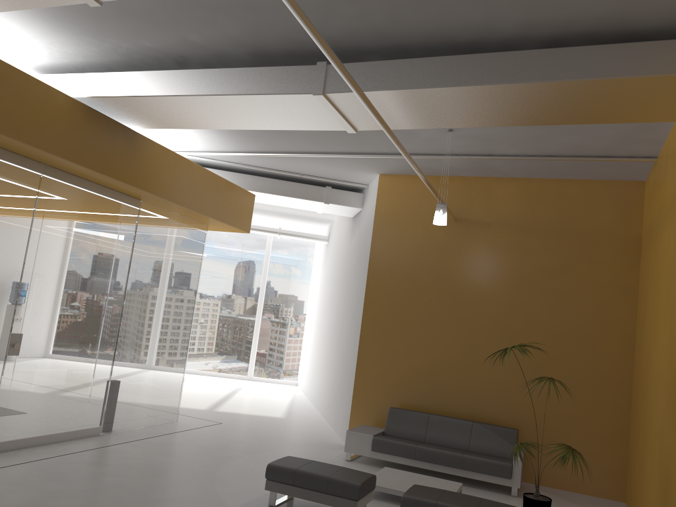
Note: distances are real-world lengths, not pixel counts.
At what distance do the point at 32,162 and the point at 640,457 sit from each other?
7.86 m

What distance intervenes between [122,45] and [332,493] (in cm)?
506

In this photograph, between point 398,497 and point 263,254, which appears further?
point 263,254

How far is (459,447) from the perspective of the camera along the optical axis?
8.29 meters

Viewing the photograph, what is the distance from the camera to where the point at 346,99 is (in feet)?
18.5

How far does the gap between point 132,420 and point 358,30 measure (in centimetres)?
638

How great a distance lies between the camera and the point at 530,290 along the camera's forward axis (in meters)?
8.79

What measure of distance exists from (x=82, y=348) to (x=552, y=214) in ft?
22.7

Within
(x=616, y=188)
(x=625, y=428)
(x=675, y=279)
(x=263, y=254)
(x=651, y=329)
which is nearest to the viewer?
(x=675, y=279)

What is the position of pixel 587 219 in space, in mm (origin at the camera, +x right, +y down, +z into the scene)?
(3700, -503, 8668)

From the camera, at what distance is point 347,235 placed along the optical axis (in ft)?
40.4

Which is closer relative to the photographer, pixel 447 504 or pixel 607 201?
pixel 447 504

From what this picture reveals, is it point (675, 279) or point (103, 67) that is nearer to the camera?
point (675, 279)

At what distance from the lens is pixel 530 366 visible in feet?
28.3

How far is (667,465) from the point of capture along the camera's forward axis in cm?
533

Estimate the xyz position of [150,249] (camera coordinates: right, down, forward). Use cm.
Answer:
(-277, -5, 864)

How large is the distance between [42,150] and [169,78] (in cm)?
154

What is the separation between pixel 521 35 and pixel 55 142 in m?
4.84

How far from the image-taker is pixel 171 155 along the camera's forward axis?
817cm

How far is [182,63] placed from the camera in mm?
6471

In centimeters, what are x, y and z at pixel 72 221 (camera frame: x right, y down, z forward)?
(-329, -40, 726)

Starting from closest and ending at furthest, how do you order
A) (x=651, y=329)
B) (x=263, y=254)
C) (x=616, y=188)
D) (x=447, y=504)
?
1. (x=447, y=504)
2. (x=651, y=329)
3. (x=616, y=188)
4. (x=263, y=254)

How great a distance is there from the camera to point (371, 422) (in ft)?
30.5
